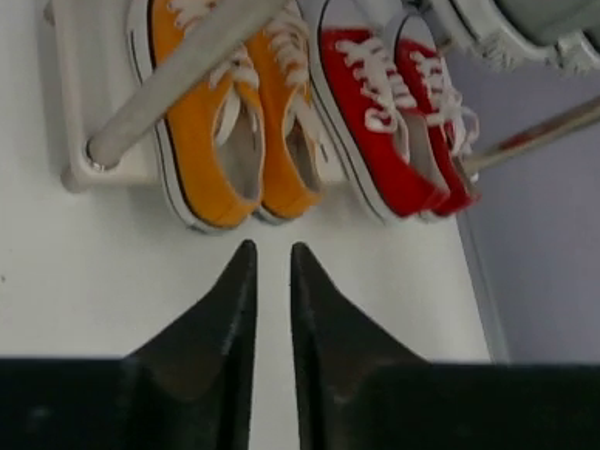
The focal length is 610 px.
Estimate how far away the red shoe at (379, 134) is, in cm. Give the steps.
Actual span ≈ 23.3 cm
Edges: (325, 3), (413, 214)
Span in pixels = √((413 - 325)² + (214 - 3)²) = 229 px
Distance from the camera = focal length × actual span / span in pixels = 610 × 23.3 / 229 = 62.1 cm
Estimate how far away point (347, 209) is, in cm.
68.7
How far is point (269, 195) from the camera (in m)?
0.486
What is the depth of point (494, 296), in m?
0.812
